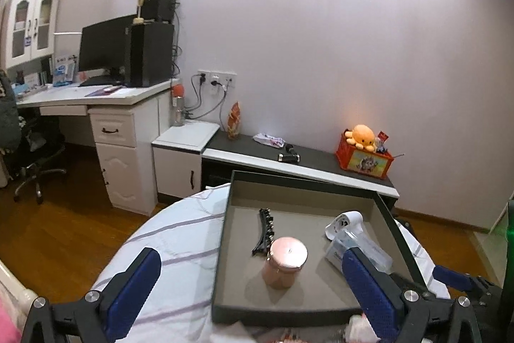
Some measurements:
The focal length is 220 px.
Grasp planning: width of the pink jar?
roughly 4.0 cm

